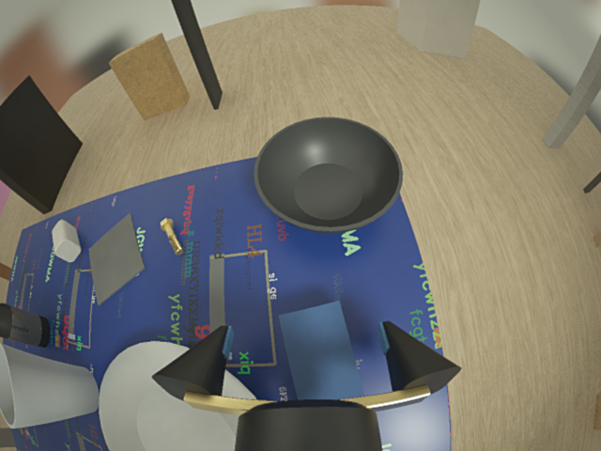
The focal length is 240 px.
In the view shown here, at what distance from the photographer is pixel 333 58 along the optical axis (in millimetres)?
1575

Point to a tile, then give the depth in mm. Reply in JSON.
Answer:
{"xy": [115, 259], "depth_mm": 201}

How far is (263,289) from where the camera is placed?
0.589 ft

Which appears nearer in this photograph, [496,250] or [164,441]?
[164,441]

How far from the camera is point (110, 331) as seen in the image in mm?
168

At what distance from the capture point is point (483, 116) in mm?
1174

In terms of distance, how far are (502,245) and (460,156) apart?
0.51 meters

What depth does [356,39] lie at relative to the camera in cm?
178.7

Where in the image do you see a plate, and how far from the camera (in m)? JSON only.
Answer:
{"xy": [159, 409], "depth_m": 0.132}

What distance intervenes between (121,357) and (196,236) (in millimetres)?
135

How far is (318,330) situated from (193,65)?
8.683 feet

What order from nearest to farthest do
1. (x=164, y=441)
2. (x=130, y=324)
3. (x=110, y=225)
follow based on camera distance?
1. (x=164, y=441)
2. (x=130, y=324)
3. (x=110, y=225)

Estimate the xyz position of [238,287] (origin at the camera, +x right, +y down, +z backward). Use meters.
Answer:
(-0.049, 0.049, -0.182)

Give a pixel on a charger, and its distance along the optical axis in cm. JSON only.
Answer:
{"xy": [66, 241], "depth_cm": 18.9}

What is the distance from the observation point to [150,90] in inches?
49.78

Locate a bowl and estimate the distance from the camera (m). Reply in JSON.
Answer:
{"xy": [328, 175], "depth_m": 0.219}

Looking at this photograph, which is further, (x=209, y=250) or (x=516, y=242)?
(x=516, y=242)

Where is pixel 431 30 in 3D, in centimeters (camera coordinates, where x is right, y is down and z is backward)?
(120.1, -178.7, -141.7)

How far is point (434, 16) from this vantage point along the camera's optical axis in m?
1.28

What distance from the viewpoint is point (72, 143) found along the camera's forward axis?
4.631 feet

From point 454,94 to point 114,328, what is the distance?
6.636ft

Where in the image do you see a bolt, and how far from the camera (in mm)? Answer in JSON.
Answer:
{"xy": [168, 228], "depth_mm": 202}

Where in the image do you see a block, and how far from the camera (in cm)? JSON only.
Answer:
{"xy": [320, 353], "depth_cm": 13.3}
